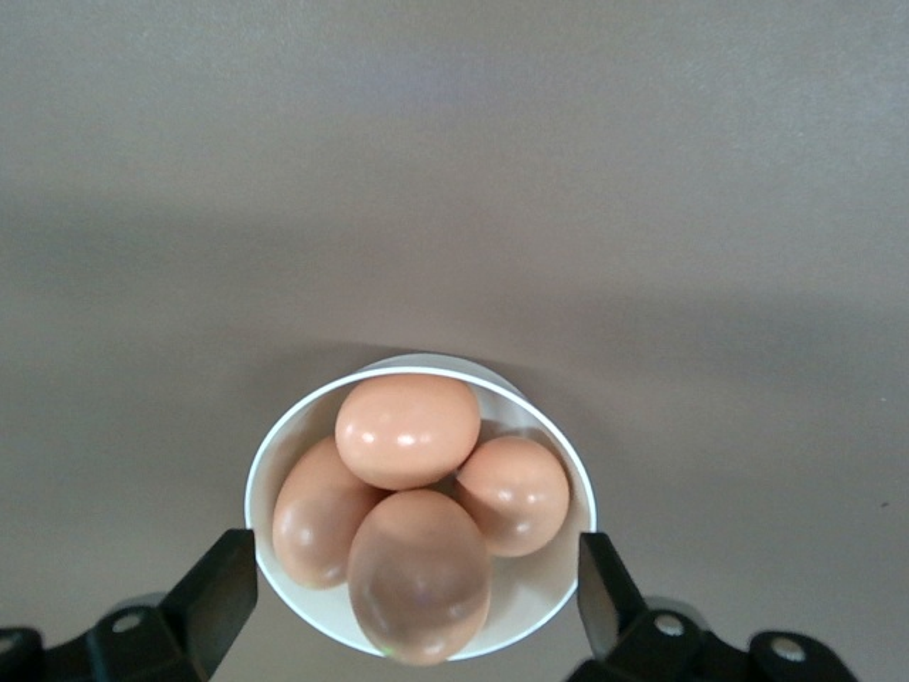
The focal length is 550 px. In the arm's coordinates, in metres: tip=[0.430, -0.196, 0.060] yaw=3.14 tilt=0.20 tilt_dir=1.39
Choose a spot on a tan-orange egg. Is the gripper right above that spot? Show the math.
Tan-orange egg: pixel (513, 489)
Spot straight below the gripper: (421, 543)
Offset right in the image: about 0.029 m
Offset up in the image: about 0.002 m
Image right, in the arm's axes = (cos(yaw), sin(yaw)) = (cos(3.14), sin(3.14)) = (-1.000, 0.002)
Image up, in the arm's axes = (-sin(yaw), cos(yaw)) = (-0.002, -1.000)
Move = offset right * image right + offset up * image up = 0.029 * (-1.000, 0.002) + 0.002 * (-0.002, -1.000) = (-0.029, -0.002) m
Goal = tip + move = (0.430, -0.196) + (-0.029, -0.002) = (0.401, -0.198) m
Length of the move = sqrt((-0.029)^2 + (-0.002)^2) = 0.029 m
Lined up (within 0.02 m)? 0.029 >= 0.02, so no
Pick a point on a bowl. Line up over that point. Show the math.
Bowl: pixel (534, 583)
Spot straight below the gripper: (421, 543)
Offset right in the image: about 0.038 m
Offset up in the image: about -0.036 m
Image right, in the arm's axes = (cos(yaw), sin(yaw)) = (cos(3.14), sin(3.14)) = (-1.000, 0.002)
Image up, in the arm's axes = (-sin(yaw), cos(yaw)) = (-0.002, -1.000)
Move = offset right * image right + offset up * image up = 0.038 * (-1.000, 0.002) + (-0.036) * (-0.002, -1.000) = (-0.038, 0.036) m
Goal = tip + move = (0.430, -0.196) + (-0.038, 0.036) = (0.392, -0.160) m
Length of the move = sqrt((-0.038)^2 + 0.036^2) = 0.052 m
Lined up before moving (within 0.02 m)? 0.052 >= 0.02, so no
